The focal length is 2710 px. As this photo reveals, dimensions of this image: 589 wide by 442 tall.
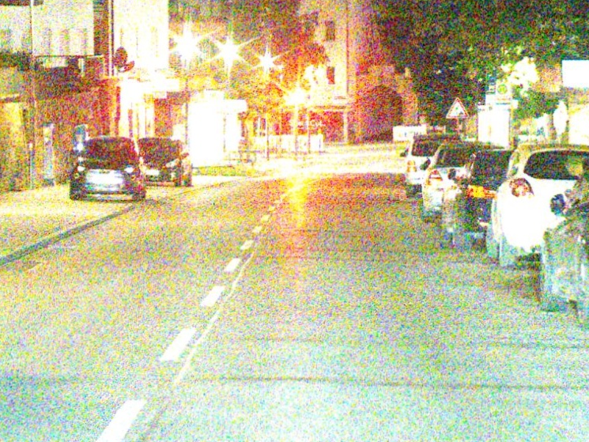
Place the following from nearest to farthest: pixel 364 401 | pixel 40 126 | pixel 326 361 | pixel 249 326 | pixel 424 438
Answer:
pixel 424 438
pixel 364 401
pixel 326 361
pixel 249 326
pixel 40 126

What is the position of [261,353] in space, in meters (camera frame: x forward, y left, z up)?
(18.85, 0.23, -0.91)

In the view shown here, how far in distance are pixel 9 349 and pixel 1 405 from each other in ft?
12.9

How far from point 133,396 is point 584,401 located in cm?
264

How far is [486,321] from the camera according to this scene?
22181 mm

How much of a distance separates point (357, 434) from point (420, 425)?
0.52 metres

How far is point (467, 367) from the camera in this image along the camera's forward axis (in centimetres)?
1782

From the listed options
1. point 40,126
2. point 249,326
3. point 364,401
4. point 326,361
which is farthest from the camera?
point 40,126

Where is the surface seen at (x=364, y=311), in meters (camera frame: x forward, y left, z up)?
(23.25, -0.60, -0.77)

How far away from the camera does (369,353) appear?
18794mm

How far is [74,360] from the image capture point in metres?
18.5

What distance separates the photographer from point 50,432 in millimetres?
13930

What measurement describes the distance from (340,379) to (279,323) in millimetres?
4965

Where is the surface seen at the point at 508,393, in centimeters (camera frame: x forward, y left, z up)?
(1590, -126, -101)

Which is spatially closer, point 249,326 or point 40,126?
point 249,326

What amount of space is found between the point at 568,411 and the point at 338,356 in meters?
3.66

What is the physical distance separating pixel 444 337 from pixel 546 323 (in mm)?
1755

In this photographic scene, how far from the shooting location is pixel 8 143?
63311 mm

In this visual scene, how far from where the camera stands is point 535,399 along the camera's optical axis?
15.6 meters

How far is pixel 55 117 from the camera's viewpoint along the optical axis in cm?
7641

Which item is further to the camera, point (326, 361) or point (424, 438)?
point (326, 361)

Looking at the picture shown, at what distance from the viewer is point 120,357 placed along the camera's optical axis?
60.4 ft

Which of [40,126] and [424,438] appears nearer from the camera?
[424,438]
